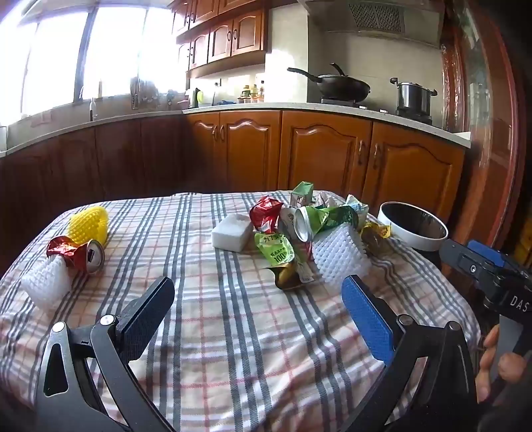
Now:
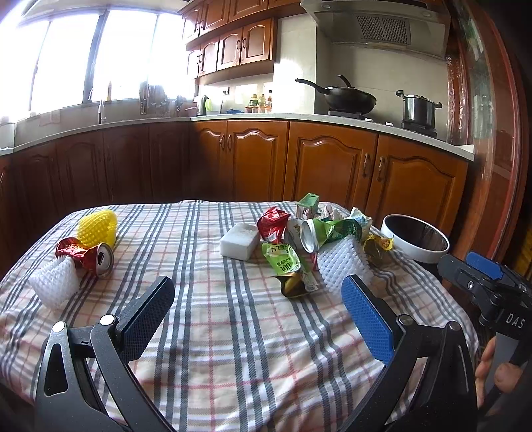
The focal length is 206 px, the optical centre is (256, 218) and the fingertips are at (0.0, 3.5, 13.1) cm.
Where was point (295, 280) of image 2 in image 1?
[289, 271]
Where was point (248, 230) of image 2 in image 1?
[241, 221]
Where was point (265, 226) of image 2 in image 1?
[258, 216]
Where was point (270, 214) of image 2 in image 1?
[262, 203]
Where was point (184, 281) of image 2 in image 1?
[175, 276]
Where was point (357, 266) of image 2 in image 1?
[354, 254]
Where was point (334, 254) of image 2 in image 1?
[329, 243]
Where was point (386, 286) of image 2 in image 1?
[385, 275]
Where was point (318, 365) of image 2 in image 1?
[315, 360]
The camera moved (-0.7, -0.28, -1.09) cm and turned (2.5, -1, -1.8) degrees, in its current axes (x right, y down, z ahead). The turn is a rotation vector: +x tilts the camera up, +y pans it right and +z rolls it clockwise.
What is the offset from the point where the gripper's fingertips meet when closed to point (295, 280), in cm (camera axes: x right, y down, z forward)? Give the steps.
Match in image 1: (289, 271)
Lens distortion: small
Without the rotation = (289, 271) rotated by (-2.5, 1, 1.8) degrees = (291, 282)
Parallax in x = 291 - 295 = -4 px, too small to triangulate
Estimated depth: about 23.9 cm
Right of the camera: about 4.7 cm
Down from the camera: about 7.5 cm
Offset = (right, down, depth) - fingertips = (4.7, 7.5, 23.9) - (0.0, 3.5, 13.1) = (4.7, 4.0, 10.8) cm
Between the fingers? no
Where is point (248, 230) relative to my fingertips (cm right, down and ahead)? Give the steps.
Match in image 1: (241, 221)
Lens distortion: small
Without the rotation = (241, 221) rotated by (-2.5, 1, 1.8) degrees = (244, 230)
Parallax in x = 244 - 248 = -4 px, too small to triangulate
Estimated depth: about 35.3 cm
Right of the camera = (x - centre x) * depth / focal length = (248 - 256) * 35.3 / 206 = -1.4 cm
Down from the camera = (y - centre y) * depth / focal length = (230 - 218) * 35.3 / 206 = 2.1 cm
Offset = (right, down, depth) - fingertips = (-1.4, 2.1, 35.3) - (0.0, 3.5, 13.1) = (-1.4, -1.4, 22.2) cm
Between the fingers? no
